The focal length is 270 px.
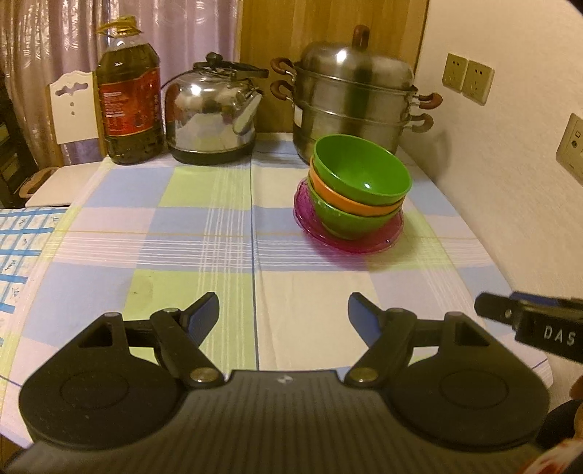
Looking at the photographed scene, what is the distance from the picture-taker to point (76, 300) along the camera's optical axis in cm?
29.9

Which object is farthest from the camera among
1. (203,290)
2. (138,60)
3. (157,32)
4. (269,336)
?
(157,32)

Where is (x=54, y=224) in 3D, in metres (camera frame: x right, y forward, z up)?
(-0.882, 0.763, 0.027)

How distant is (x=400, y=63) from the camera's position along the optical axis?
17.48 inches

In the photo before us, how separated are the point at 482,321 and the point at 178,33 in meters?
1.764

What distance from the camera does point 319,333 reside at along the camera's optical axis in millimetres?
318

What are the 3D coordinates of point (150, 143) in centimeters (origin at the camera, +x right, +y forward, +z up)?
(-32.4, 57.8, 21.1)

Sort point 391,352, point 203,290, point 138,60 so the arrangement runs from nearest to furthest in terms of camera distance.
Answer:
1. point 391,352
2. point 203,290
3. point 138,60

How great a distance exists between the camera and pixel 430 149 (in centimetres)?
65.0

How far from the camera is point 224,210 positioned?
0.484 metres

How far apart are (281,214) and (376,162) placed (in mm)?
189

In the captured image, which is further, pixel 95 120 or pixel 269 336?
pixel 95 120

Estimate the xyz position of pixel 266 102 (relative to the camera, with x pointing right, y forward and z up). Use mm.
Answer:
(-48, 692, 355)

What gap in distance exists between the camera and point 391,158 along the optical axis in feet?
1.321

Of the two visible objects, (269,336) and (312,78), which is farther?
(312,78)

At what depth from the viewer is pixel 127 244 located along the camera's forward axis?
0.395 meters

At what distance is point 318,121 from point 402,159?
33.1 cm

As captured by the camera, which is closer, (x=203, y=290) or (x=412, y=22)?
(x=203, y=290)

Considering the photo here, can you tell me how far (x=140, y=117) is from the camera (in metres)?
0.515

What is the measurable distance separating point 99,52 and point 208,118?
4.336 ft

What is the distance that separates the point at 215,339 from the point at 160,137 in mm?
528

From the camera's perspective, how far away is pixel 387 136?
0.519 metres

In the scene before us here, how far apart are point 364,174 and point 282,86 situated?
368mm
